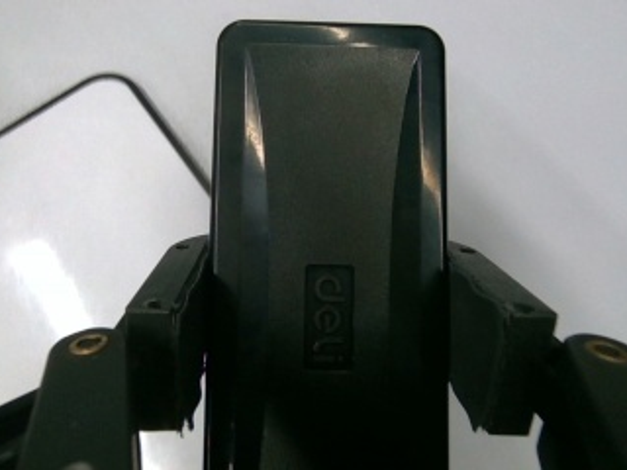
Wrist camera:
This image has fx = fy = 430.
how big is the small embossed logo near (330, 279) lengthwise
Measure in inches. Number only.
0.7

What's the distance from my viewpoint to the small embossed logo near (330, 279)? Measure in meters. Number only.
0.075

